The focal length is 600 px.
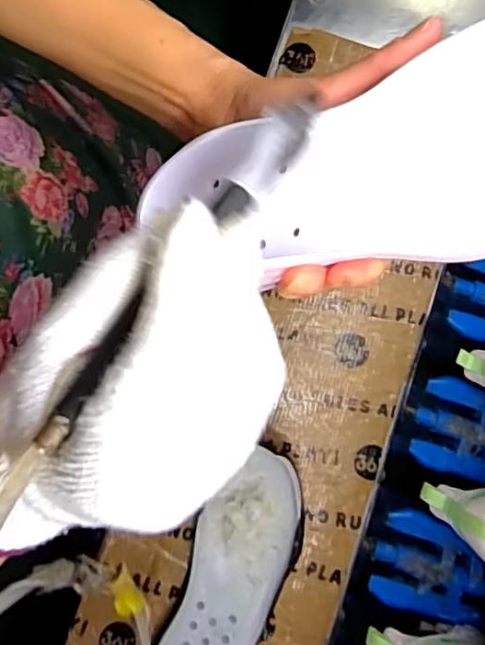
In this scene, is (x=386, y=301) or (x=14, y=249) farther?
(x=386, y=301)

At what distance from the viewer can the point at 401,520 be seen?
2.140 feet

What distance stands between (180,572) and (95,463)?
463mm

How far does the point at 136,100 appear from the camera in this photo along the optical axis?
1.033ft

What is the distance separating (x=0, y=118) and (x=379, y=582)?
56.0 centimetres

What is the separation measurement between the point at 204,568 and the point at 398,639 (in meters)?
0.192

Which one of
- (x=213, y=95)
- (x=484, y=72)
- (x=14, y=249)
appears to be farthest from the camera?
(x=14, y=249)

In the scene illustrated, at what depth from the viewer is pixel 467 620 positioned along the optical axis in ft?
2.138

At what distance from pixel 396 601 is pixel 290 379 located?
0.244 meters

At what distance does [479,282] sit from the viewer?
62.3 cm

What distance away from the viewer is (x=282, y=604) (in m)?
0.632

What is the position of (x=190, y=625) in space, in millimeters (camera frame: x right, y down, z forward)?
(-44, 263, 607)

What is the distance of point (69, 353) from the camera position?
0.214m

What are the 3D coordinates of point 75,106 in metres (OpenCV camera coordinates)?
(-0.143, -0.187, 0.497)

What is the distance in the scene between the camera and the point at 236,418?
0.228 m

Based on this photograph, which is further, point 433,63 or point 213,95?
point 213,95

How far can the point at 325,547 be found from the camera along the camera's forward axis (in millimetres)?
619

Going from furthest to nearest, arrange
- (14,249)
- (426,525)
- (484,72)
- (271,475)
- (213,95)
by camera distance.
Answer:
1. (426,525)
2. (271,475)
3. (14,249)
4. (213,95)
5. (484,72)

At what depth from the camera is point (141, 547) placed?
0.630m

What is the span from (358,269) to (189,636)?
1.547ft

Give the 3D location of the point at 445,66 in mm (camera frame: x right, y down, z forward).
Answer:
(83, -104, 224)

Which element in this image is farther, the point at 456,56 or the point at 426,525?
the point at 426,525

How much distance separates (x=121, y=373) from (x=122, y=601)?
1.036ft
